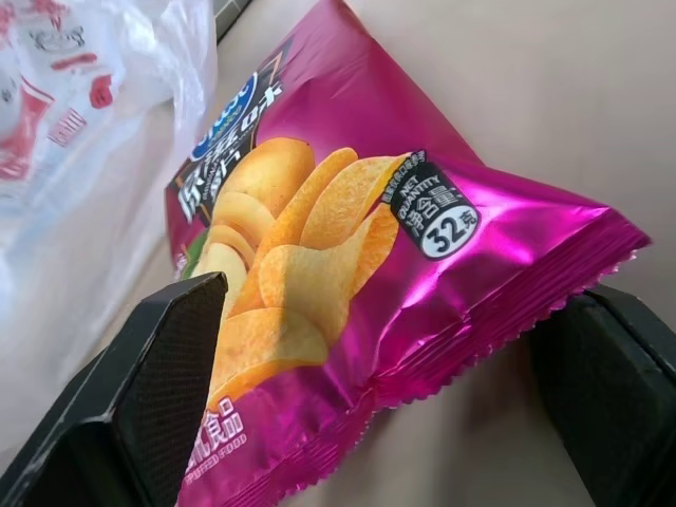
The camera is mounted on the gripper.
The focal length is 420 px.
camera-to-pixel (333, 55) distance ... 0.134m
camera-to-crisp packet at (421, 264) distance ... 0.079m
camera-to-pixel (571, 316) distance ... 0.072m
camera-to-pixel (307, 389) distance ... 0.092m
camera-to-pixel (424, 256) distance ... 0.080m
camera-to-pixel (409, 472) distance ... 0.092m
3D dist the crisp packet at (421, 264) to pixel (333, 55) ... 0.087m
